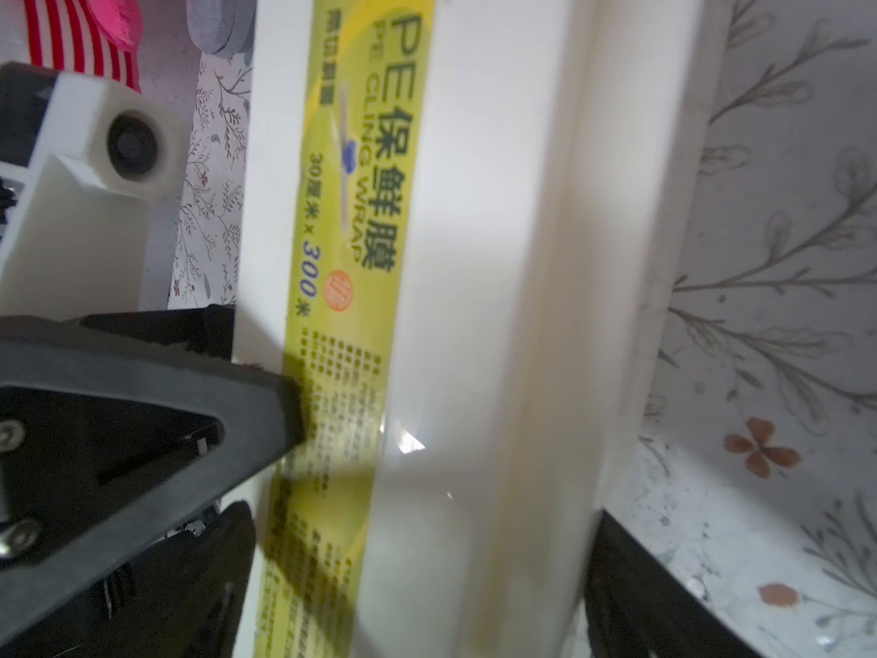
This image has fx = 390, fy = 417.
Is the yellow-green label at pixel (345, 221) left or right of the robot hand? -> Left.
